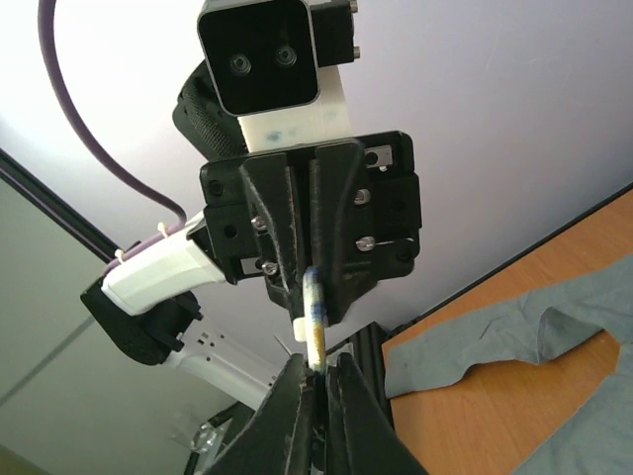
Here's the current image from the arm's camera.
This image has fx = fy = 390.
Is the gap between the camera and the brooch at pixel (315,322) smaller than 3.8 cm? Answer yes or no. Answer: No.
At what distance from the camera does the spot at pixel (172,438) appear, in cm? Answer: Roughly 91.3 cm.
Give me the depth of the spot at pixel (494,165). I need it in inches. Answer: 26.9 in from the camera.
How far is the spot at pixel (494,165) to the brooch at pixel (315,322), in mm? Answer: I get 688 mm.
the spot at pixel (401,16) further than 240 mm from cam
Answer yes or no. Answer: Yes.
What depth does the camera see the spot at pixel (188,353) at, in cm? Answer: Approximately 46.0 cm.
